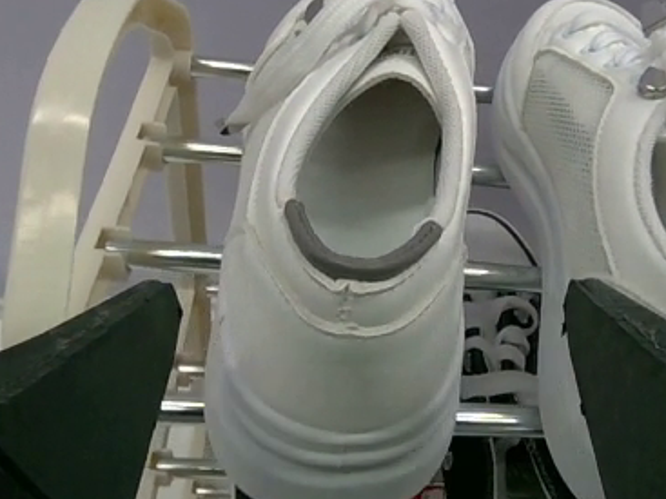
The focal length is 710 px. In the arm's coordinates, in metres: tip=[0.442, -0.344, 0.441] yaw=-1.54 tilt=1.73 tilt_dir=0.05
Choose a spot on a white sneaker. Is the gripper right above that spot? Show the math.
White sneaker: at (334, 351)
Where the gripper would land: (361, 340)
Gap right in the image ≈ -0.006 m
Gap up in the image ≈ -0.001 m
Image right, in the arm's axes = (cos(yaw), sin(yaw)) = (cos(-1.54), sin(-1.54)) = (0.031, -1.000)
Image up, in the arm's axes = (-sin(yaw), cos(yaw)) = (1.000, 0.031)
Move = gap right · image right + gap up · image up = -0.006 · (0.031, -1.000) + (-0.001) · (1.000, 0.031) = (-0.001, 0.006) m
New position = tip + move = (0.442, -0.344) + (-0.001, 0.006) = (0.441, -0.338) m
Distance to move = √((-0.001)² + 0.006²) = 0.006 m
Lined up (within 0.02 m)? 0.006 < 0.02, so yes
